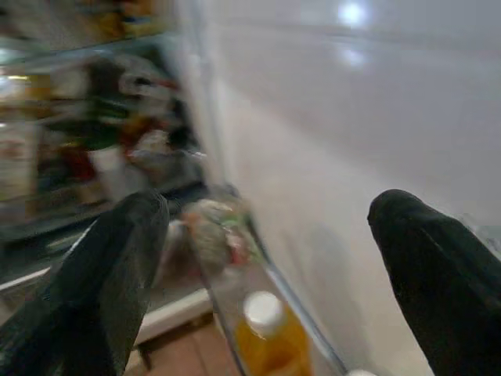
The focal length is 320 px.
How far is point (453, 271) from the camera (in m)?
0.063
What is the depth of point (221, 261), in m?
0.541
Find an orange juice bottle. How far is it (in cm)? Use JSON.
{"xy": [272, 341], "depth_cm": 26.7}
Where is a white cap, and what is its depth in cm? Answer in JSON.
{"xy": [263, 309], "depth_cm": 25.8}
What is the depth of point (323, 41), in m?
0.220
